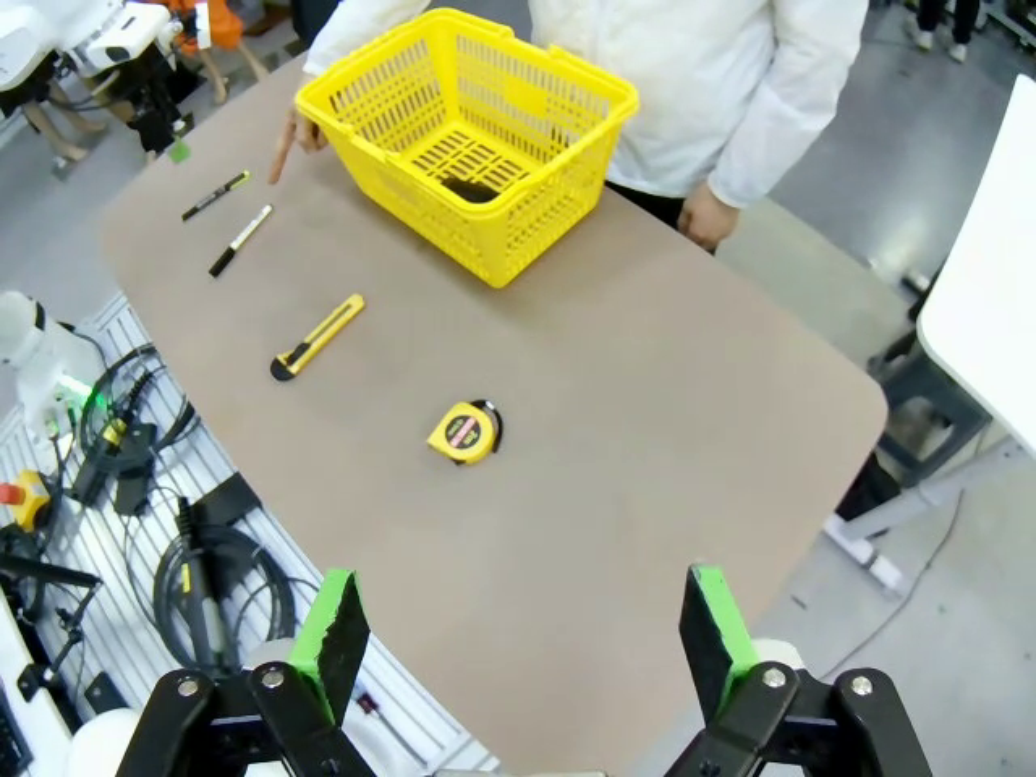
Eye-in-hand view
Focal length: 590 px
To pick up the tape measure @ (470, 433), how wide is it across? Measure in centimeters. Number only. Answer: 7.3
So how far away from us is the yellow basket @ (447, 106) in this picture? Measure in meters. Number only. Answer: 0.790
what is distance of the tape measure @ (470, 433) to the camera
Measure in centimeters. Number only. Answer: 61.1
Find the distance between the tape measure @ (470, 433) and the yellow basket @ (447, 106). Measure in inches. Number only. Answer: 19.9
